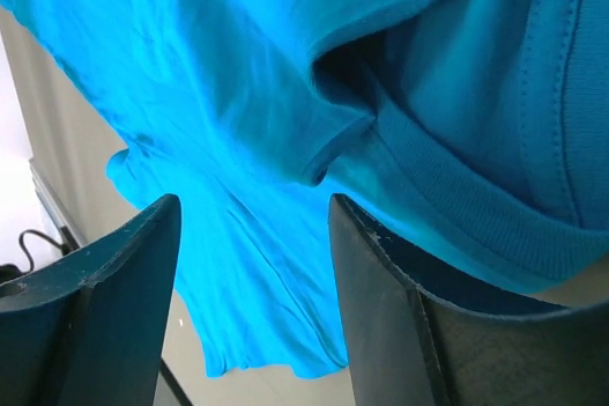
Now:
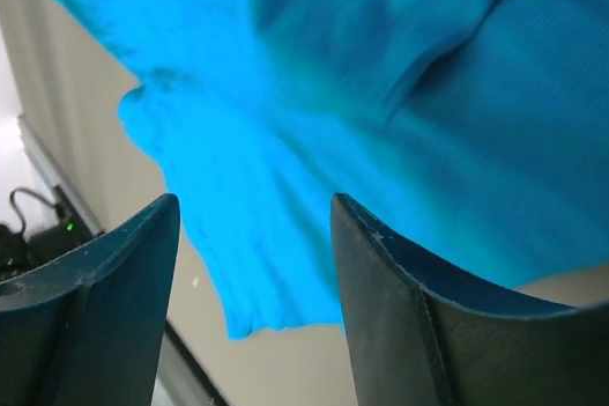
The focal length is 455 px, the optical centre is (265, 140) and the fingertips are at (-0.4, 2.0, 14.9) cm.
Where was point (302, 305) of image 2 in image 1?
[261, 347]
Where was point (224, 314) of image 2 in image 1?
[203, 354]
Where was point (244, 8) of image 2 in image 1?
[198, 98]
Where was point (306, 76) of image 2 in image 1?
[247, 154]
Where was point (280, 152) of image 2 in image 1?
[235, 213]
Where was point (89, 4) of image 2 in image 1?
[84, 72]
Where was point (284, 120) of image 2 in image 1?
[235, 187]
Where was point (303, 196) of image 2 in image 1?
[254, 252]
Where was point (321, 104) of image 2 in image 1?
[260, 176]
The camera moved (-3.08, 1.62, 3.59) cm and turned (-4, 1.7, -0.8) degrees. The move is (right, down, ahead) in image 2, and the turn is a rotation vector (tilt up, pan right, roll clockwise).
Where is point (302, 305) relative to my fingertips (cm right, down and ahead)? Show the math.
Match in image 1: (261, 347)
Lens distortion: small
Corrected for the turn = (261, 347) rotated by (4, -1.7, 0.8) degrees = (245, 310)
Shift in x = 245 - 302 = -57 px
Pixels from centre = 245 - 265 = -20 px
Depth = (focal length × move right - pixels from centre × move ahead) / shift = (455 × (-3.08) - (-20) × 3.59) / (-57) = (-1401.4 - (-71.8)) / (-57) = -1329.6 / (-57) = 23.3 cm
Right of the camera = (x - centre x) × depth / focal length = (302 - 265) × 23.3 / 455 = 1.9 cm
Down from the camera = (y - centre y) × depth / focal length = (305 - 140) × 23.3 / 455 = 8.4 cm
Offset = (right, down, depth) - fingertips = (1.9, 8.4, 23.3) - (-0.4, 2.0, 14.9) = (2.3, 6.4, 8.4) cm
Is that point where the fingertips would close? no
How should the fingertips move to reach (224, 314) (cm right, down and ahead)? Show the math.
Match in image 1: (203, 354)
Lens distortion: small
Corrected for the turn = (203, 354) rotated by (4, -1.7, 0.8) degrees = (189, 316)
Shift in x = 189 - 224 = -35 px
Pixels from centre = 189 - 265 = -76 px
Depth = (focal length × move right - pixels from centre × move ahead) / shift = (455 × (-3.08) - (-76) × 3.59) / (-35) = (-1401.4 - (-272.84)) / (-35) = -1128.56 / (-35) = 32.2 cm
Right of the camera = (x - centre x) × depth / focal length = (224 - 265) × 32.2 / 455 = -2.9 cm
Down from the camera = (y - centre y) × depth / focal length = (314 - 140) × 32.2 / 455 = 12.3 cm
Offset = (right, down, depth) - fingertips = (-2.9, 12.3, 32.2) - (-0.4, 2.0, 14.9) = (-2.5, 10.3, 17.3) cm
Is that point where the fingertips would close? no
